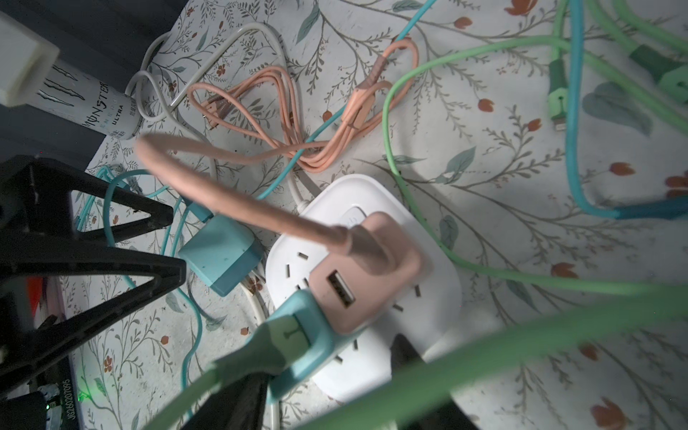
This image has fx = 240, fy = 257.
What's the z-distance of the white can from the camera? [mm] A rough figure will do. Don't guess: give can't see it if it isn't shown. 286
Distance from camera: which is greater, point (156, 67) or point (462, 55)? point (156, 67)
